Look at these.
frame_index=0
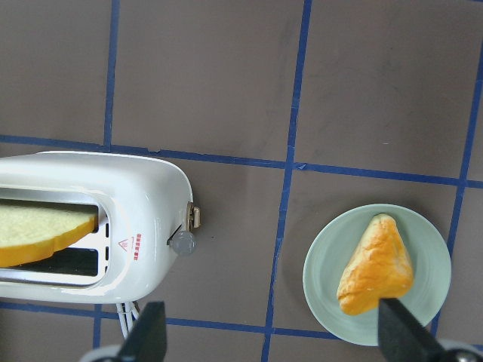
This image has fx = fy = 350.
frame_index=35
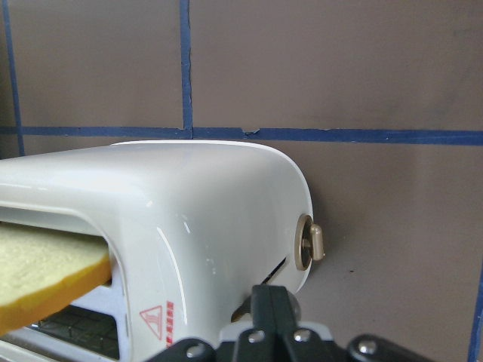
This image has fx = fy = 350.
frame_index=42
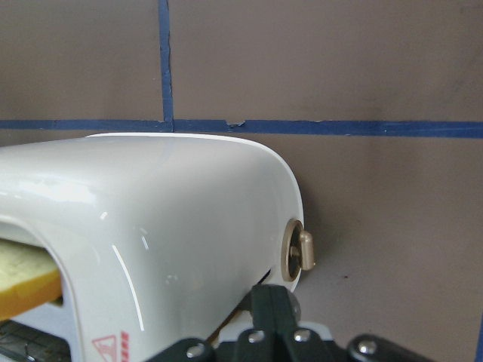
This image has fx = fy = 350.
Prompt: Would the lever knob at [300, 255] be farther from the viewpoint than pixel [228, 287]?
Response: Yes

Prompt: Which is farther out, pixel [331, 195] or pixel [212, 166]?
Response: pixel [331, 195]

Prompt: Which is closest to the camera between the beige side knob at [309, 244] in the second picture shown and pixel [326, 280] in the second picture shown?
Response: beige side knob at [309, 244] in the second picture shown

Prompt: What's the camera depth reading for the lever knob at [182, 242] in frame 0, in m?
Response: 0.334

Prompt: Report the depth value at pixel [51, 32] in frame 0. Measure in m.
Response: 0.446

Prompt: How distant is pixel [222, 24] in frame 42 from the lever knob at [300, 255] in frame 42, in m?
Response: 0.174

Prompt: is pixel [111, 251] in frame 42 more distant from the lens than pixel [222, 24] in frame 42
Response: No

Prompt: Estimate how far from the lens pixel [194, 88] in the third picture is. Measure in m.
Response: 0.277

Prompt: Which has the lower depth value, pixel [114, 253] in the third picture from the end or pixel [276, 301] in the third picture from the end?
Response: pixel [114, 253] in the third picture from the end

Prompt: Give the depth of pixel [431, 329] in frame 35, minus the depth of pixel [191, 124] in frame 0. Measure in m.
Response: -0.199

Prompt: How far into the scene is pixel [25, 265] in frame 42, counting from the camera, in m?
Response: 0.151

